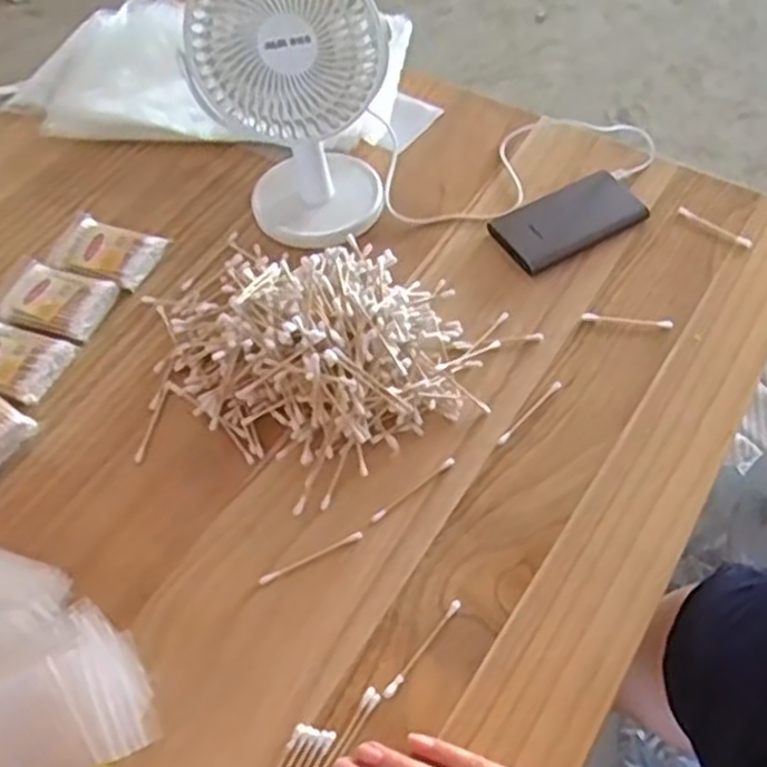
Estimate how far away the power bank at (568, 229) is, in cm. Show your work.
Opposite edges: (506, 252), (631, 190)
Actual span ≈ 12.3 cm
Apparent span = √((631 − 506)² + (252 − 190)²) = 140 px
Focal length ≈ 830 px
Distance = focal length × actual span ÷ apparent span = 830 × 12.3 ÷ 140 = 72.9 cm
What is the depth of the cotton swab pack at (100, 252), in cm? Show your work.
Opposite edges: (60, 236), (155, 267)
Actual span ≈ 8.4 cm
Apparent span = √((155 − 60)² + (267 − 236)²) = 100 px
Distance = focal length × actual span ÷ apparent span = 830 × 8.4 ÷ 100 = 69.7 cm
